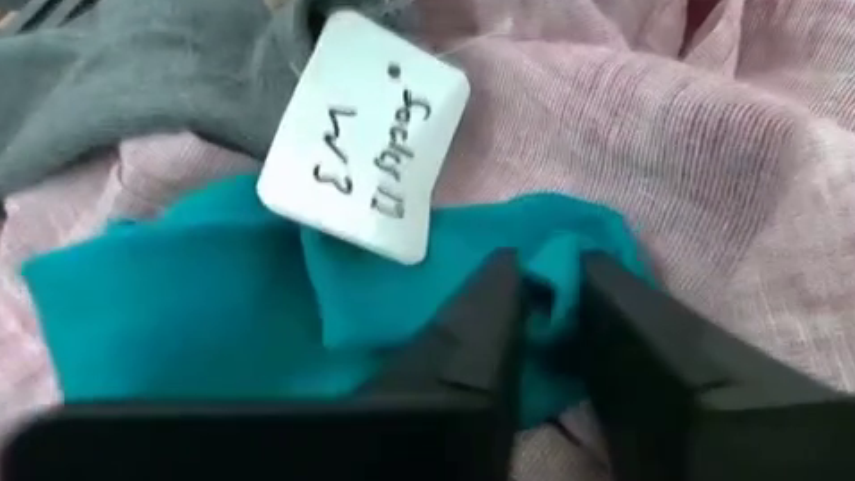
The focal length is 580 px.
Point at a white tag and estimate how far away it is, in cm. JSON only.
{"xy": [360, 131], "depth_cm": 11.3}
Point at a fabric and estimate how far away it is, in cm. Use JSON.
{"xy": [550, 315], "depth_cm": 9.5}
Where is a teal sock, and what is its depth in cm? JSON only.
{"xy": [539, 258], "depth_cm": 10.3}
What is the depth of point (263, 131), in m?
0.130
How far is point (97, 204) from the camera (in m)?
0.129
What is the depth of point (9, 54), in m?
0.156
